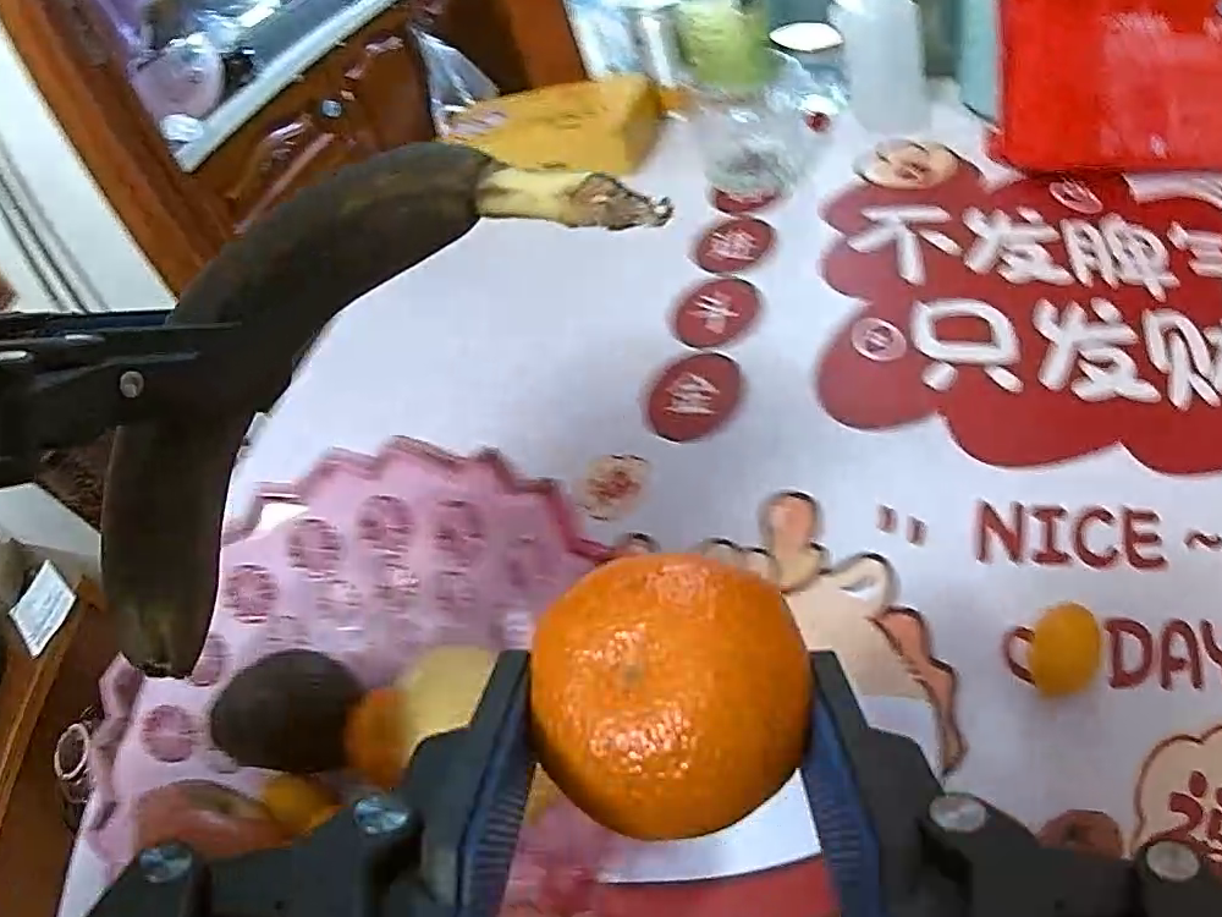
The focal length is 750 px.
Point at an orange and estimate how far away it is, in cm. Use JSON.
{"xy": [673, 679], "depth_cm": 10.0}
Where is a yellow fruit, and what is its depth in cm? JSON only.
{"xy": [1067, 646], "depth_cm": 24.8}
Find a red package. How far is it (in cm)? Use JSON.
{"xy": [1115, 71], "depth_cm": 38.4}
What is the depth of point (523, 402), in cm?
43.0
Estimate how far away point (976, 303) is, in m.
0.400
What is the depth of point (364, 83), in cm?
143.7
